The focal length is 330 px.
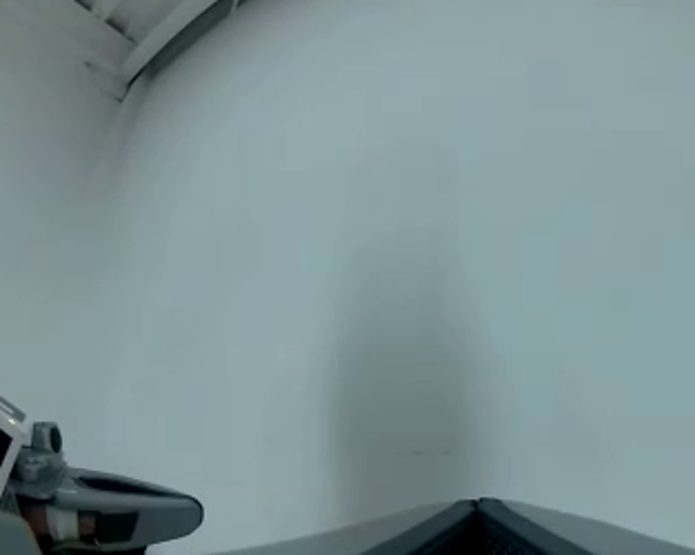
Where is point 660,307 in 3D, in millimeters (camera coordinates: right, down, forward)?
(369, 22, 286)

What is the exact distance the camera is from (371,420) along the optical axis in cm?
48.6

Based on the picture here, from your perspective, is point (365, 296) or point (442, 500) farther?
point (365, 296)

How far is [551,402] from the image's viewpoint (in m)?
0.34

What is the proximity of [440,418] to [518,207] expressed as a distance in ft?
1.06

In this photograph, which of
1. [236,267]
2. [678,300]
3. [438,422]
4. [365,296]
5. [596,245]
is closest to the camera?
[678,300]

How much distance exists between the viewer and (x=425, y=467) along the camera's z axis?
415mm

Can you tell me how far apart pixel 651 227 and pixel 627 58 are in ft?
1.10

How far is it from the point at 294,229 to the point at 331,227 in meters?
0.10

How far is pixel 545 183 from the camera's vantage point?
0.43 metres

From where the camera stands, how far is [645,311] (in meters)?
0.30

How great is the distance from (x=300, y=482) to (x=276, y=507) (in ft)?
0.29

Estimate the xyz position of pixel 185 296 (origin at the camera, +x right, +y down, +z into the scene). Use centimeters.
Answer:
(-41.0, 3.7, 89.1)

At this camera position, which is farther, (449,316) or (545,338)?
(449,316)

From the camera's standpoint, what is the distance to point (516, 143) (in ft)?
1.55

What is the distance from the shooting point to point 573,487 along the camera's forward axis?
11.37 inches

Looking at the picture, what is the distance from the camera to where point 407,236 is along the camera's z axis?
53.8 cm

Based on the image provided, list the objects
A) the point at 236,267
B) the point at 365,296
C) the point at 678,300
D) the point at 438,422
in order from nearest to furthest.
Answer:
1. the point at 678,300
2. the point at 438,422
3. the point at 365,296
4. the point at 236,267

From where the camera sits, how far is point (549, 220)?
407 mm

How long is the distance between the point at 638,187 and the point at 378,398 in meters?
0.49

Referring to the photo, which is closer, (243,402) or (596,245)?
(596,245)

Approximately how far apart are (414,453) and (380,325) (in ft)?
0.66

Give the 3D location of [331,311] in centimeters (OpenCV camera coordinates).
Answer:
(-2.7, 5.7, 58.7)
